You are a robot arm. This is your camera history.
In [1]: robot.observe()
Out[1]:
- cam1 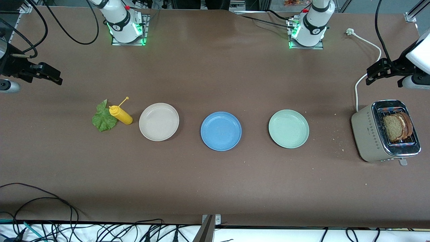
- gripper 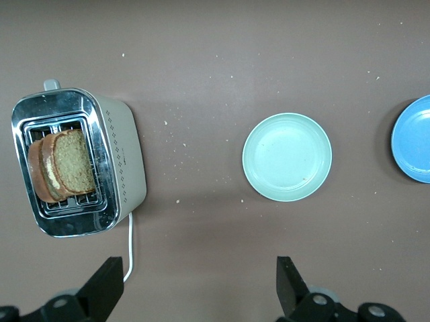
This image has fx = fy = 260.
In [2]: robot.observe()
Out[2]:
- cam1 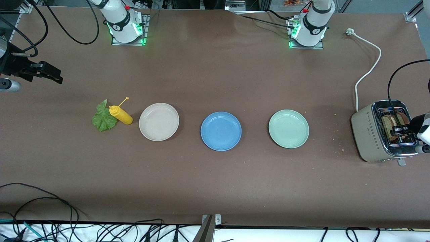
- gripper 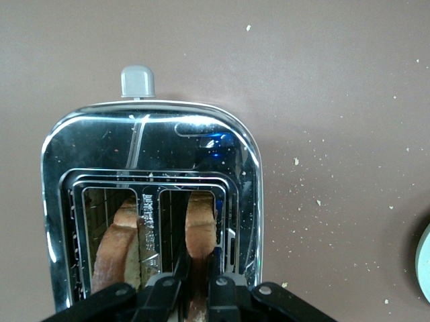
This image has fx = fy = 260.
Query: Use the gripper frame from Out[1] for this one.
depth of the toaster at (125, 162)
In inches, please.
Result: 19.2 inches.
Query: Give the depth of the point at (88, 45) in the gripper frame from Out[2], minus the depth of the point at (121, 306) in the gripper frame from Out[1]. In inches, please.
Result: -12.9 inches.
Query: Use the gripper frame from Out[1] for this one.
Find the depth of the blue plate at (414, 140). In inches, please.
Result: 22.6 inches.
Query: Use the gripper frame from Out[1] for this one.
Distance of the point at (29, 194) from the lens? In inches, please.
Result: 17.2 inches.
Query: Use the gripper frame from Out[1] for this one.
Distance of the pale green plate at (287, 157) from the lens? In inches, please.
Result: 23.2 inches.
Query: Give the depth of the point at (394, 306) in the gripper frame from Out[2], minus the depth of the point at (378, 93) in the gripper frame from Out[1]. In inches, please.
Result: -7.7 inches.
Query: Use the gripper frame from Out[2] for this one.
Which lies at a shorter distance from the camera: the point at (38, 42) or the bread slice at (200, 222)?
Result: The bread slice at (200, 222).
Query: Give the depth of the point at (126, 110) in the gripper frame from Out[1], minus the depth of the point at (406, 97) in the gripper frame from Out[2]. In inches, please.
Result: 8.7 inches.
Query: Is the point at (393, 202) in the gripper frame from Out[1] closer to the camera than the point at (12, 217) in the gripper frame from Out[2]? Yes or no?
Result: No.
